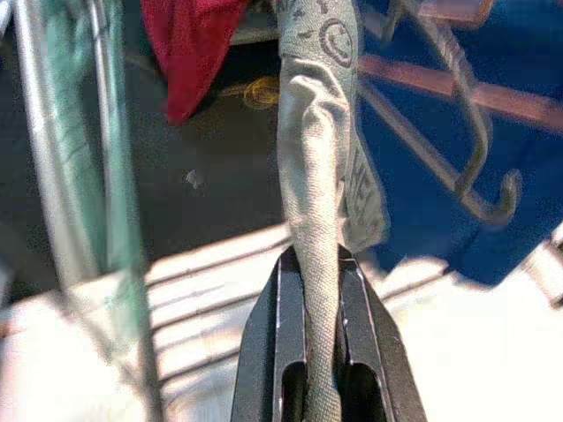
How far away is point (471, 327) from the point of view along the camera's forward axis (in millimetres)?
873

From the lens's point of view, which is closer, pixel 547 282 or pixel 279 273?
pixel 279 273

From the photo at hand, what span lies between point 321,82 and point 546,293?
3.604 feet

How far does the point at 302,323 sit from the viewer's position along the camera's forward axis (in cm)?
7.1

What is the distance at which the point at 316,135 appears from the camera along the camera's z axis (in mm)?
94

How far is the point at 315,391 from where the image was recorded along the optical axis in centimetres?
7.0

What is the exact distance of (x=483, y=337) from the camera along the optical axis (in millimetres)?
859

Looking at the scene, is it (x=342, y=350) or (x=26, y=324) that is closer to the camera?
(x=342, y=350)

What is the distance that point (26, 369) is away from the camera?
0.796 meters

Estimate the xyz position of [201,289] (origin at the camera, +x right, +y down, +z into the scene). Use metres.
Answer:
(-0.196, 0.192, 0.899)

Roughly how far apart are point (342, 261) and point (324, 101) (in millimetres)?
44

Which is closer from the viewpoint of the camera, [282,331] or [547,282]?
[282,331]

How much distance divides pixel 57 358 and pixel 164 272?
28.9 centimetres

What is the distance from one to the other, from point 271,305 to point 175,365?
2.629 feet

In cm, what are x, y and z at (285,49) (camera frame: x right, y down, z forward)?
(0.1, -4.8, 10.8)

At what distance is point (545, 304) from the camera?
0.917m

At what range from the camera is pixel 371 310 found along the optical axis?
0.076 m

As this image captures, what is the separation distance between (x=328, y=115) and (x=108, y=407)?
860 mm

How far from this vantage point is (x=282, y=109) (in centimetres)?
10.4

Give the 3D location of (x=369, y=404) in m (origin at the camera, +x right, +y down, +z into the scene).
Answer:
(0.016, 0.035, 0.066)

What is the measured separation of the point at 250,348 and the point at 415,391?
0.031m
